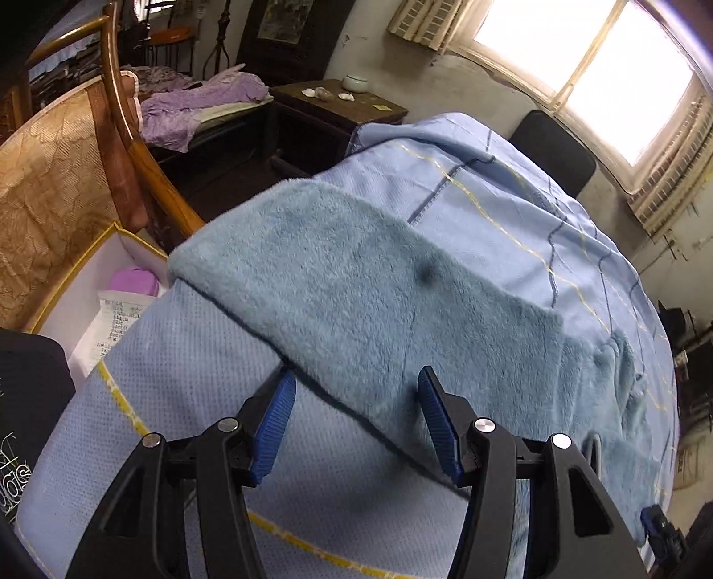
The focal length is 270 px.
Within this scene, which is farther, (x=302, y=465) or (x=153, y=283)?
(x=153, y=283)

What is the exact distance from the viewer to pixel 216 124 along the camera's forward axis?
88.3cm

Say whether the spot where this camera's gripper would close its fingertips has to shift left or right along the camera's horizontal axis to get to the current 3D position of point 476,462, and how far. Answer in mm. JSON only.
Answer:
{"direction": "right", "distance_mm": 35}

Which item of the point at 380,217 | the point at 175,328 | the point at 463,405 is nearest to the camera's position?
the point at 463,405

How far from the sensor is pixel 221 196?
109.7 cm

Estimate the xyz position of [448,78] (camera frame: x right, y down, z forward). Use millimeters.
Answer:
(428, -1070, 922)

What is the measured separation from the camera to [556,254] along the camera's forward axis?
11.49 inches

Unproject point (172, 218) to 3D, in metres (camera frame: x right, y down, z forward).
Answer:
(-0.263, -0.120, 0.313)

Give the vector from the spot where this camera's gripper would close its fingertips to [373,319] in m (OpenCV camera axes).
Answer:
(0.008, -0.027, 0.008)

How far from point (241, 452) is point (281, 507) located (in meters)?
0.049

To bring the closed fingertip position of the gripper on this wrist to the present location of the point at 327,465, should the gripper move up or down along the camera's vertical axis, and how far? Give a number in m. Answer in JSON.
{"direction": "down", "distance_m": 0.038}

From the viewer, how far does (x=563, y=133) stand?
0.795 m

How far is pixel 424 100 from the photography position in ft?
3.462

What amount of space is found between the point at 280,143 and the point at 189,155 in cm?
46.5

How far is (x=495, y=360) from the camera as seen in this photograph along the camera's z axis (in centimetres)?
14.5

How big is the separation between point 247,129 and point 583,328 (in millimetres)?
1472

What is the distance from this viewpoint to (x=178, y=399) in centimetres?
9.6

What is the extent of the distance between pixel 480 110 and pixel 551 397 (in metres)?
1.351

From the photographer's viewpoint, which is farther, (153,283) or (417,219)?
(153,283)

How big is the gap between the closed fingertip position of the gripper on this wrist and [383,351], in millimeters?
17

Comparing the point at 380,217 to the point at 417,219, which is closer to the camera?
the point at 380,217

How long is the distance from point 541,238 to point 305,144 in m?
1.163

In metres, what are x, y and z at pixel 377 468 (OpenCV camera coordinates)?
(0.009, 0.078, 0.113)

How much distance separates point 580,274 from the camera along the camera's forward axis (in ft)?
0.985

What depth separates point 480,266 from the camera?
8.43 inches

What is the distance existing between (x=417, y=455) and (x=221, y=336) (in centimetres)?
11.1

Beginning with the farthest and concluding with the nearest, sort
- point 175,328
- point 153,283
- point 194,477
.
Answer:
point 153,283 > point 175,328 > point 194,477
